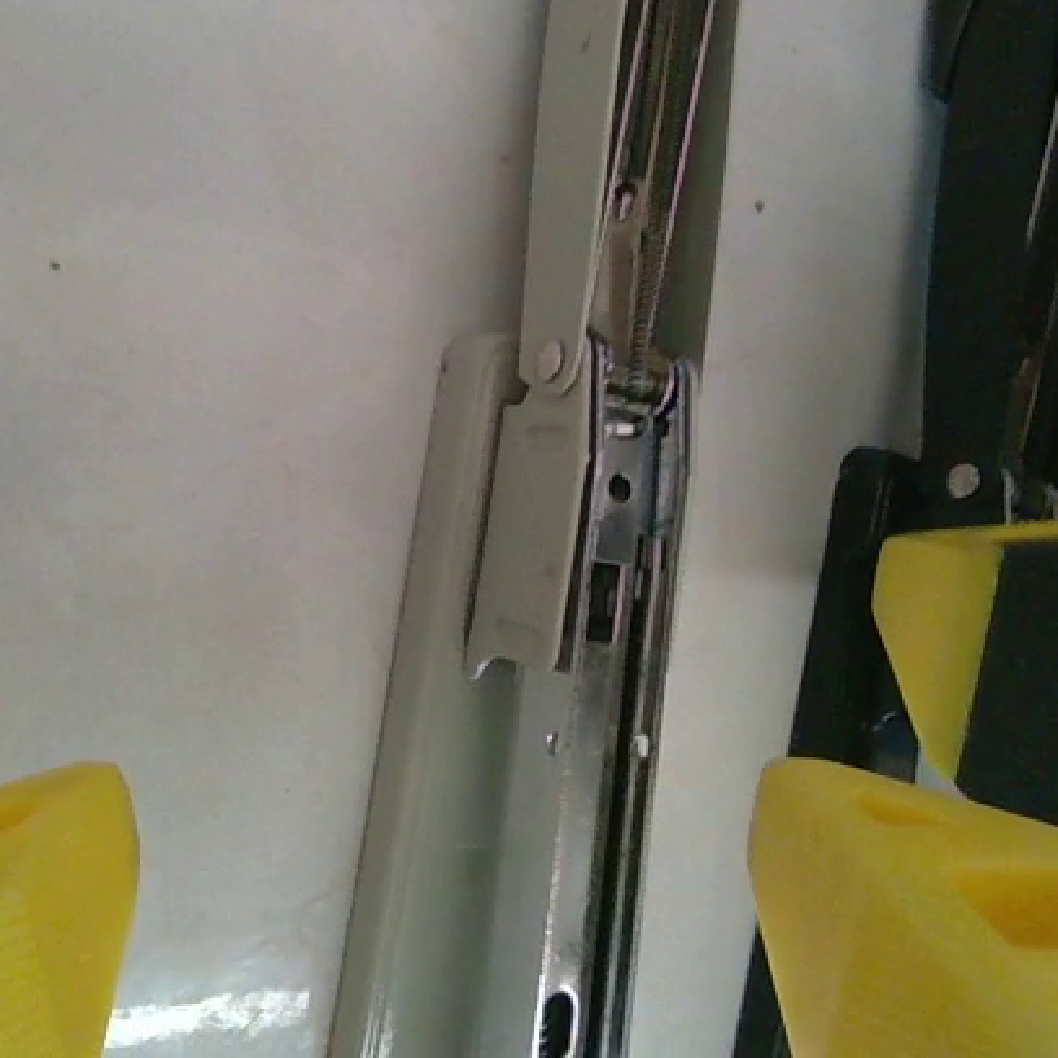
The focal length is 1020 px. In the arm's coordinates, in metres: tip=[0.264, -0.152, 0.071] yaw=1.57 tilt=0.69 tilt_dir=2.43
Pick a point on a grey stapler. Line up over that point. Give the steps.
Grey stapler: pixel (592, 460)
Spot straight below the gripper: (256, 705)
Error right in the picture ~ 0.035 m
Error up in the picture ~ 0.033 m
Picture right, in the arm's axes = (cos(yaw), sin(yaw)) = (cos(1.57), sin(1.57)) = (0.001, 1.000)
Picture up, in the arm's axes = (-sin(yaw), cos(yaw)) = (-1.000, 0.001)
Move = error right * picture right + error up * picture up = 0.035 * (0.001, 1.000) + 0.033 * (-1.000, 0.001) = (-0.033, 0.035) m
Target = tip + move = (0.264, -0.152) + (-0.033, 0.035) = (0.231, -0.117) m
Length of the move = sqrt((-0.033)**2 + 0.035**2) = 0.048 m
Lined up to begin with (within 0.02 m)? 0.048 >= 0.02, so no
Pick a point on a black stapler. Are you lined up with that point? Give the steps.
Black stapler: pixel (1025, 177)
Spot straight below the gripper: (256, 705)
Error right in the picture ~ 0.138 m
Error up in the picture ~ 0.085 m
Picture right, in the arm's axes = (cos(yaw), sin(yaw)) = (cos(1.57), sin(1.57)) = (0.001, 1.000)
Picture up, in the arm's axes = (-sin(yaw), cos(yaw)) = (-1.000, 0.001)
Move = error right * picture right + error up * picture up = 0.138 * (0.001, 1.000) + 0.085 * (-1.000, 0.001) = (-0.085, 0.138) m
Target = tip + move = (0.264, -0.152) + (-0.085, 0.138) = (0.179, -0.014) m
Length of the move = sqrt((-0.085)**2 + 0.138**2) = 0.162 m
Lined up (within 0.02 m)? 0.162 >= 0.02, so no
